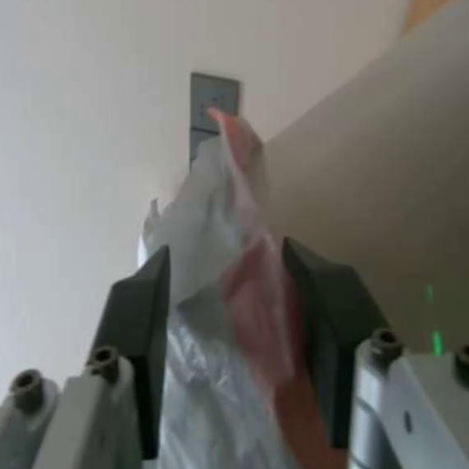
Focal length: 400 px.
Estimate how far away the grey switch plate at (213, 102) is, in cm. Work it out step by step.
True size: about 9.3 cm
Edge pixels: (190, 102), (239, 102)
Size in pixels = 239 - 190 = 49 px
Depth = focal length * true size / size in pixels = 400 * 9.3 / 49 = 75.9 cm
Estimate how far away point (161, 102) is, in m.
0.784
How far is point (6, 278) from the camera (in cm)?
125.1
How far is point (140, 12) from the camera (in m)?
0.698
